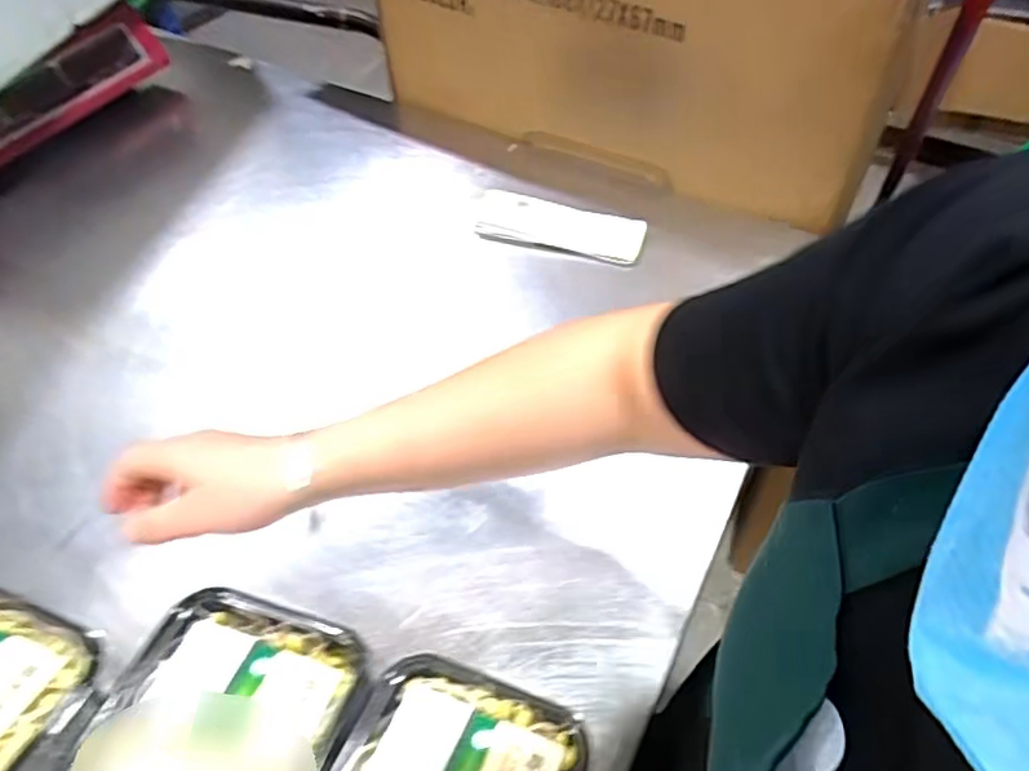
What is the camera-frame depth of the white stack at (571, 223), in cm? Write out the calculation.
Edge pixels: (474, 210), (642, 246)
Actual span across the line of sight ≈ 16.4 cm
Apparent span = √((642 - 474)² + (246 - 210)²) = 172 px
Focal length ≈ 730 px
Depth = focal length · actual span / apparent span = 730 · 16.4 / 172 = 69.6 cm
